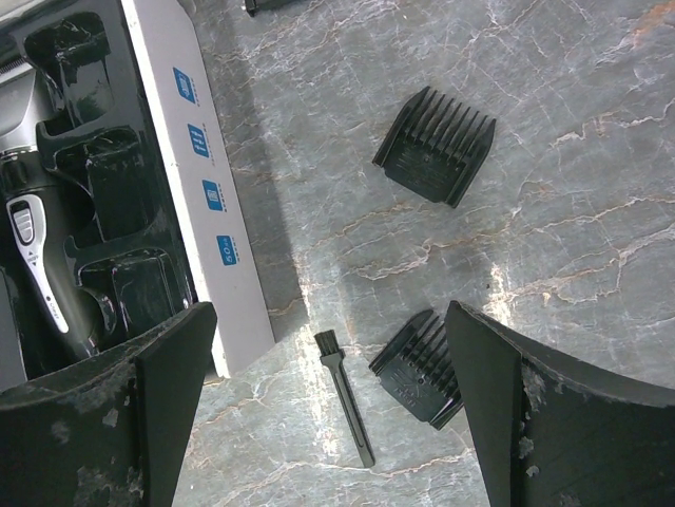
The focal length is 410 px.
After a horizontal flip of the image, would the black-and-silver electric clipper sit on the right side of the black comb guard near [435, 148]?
yes
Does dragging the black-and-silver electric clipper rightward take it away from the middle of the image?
no
